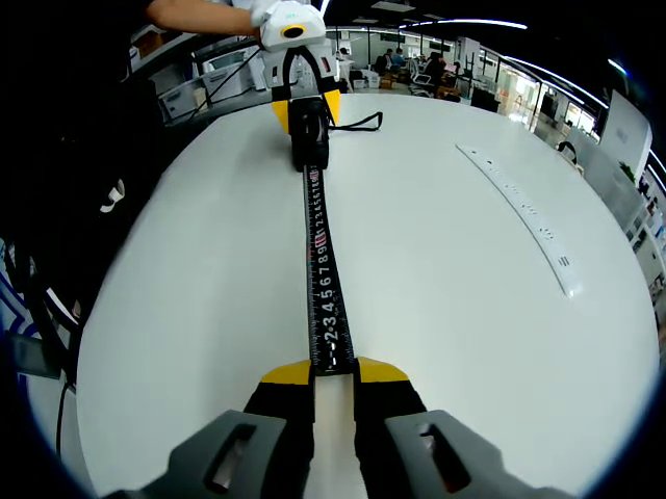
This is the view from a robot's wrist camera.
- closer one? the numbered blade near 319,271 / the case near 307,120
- The numbered blade
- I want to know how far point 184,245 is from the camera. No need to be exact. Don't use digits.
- One hundred ninety-four millimetres
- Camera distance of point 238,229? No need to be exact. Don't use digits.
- Two hundred two millimetres
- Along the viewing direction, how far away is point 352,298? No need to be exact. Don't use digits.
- One hundred fifty-three millimetres
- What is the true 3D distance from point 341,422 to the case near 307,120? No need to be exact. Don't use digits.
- Two hundred eighty millimetres
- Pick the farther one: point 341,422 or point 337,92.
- Point 337,92
